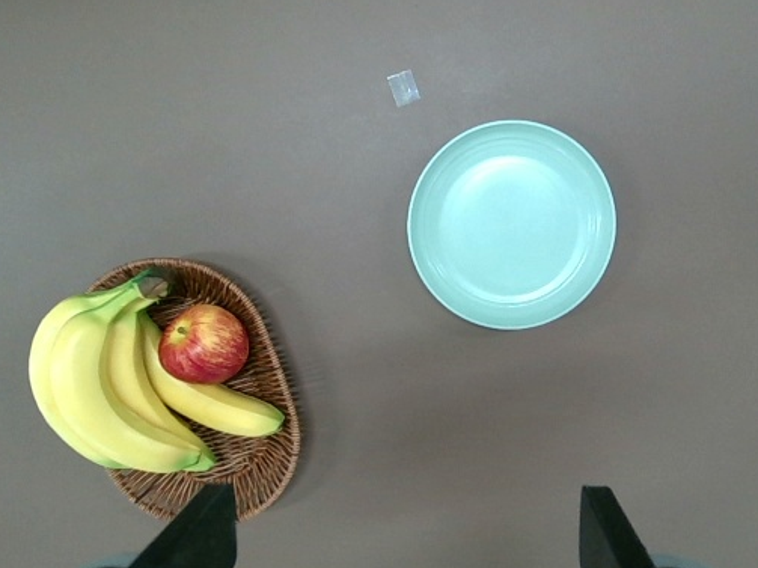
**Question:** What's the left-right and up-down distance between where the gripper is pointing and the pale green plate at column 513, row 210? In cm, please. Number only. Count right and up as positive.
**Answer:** (+7.5, +9.2)

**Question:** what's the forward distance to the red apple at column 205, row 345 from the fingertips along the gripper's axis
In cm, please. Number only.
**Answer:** 35.8

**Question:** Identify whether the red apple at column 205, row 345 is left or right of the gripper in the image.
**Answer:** left

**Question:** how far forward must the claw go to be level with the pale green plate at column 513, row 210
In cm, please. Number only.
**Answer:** 41.6

